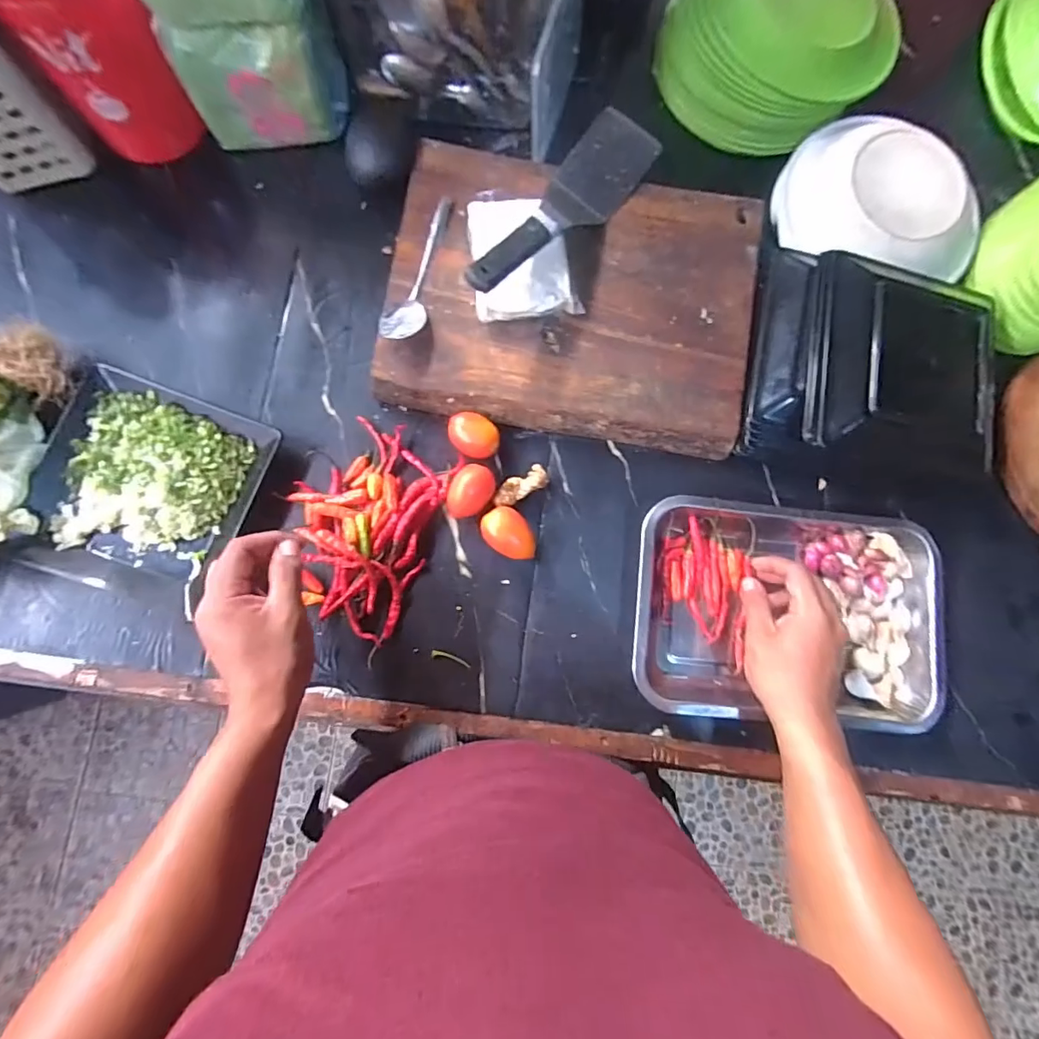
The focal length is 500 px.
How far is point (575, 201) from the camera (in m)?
0.47
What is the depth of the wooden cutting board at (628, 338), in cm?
52.2
